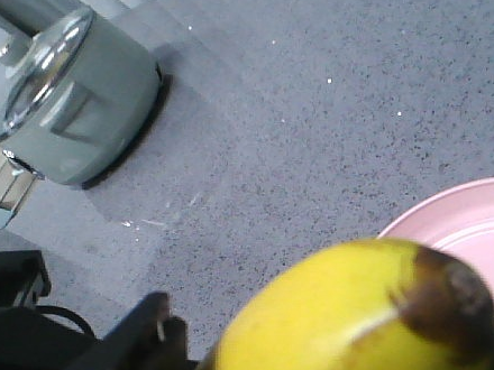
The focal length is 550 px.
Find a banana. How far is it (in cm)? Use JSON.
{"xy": [357, 357], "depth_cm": 7.1}
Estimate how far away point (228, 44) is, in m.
0.770
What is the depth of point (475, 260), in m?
0.327
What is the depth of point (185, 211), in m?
0.600
